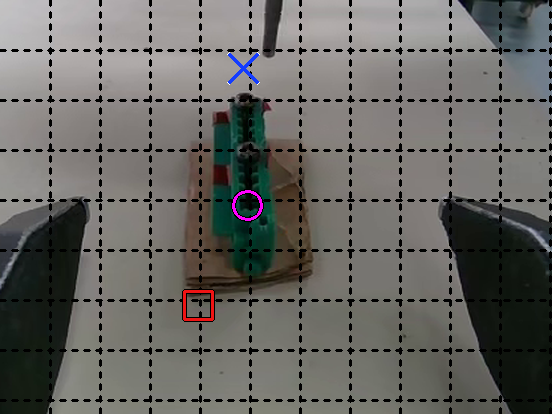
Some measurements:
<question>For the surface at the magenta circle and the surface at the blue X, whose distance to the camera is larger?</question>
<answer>The surface at the blue X.</answer>
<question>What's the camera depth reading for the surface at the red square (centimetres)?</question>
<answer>Approx. 10.6 centimetres.</answer>
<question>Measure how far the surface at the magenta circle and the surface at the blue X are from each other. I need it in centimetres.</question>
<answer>Approx. 8.3 centimetres.</answer>
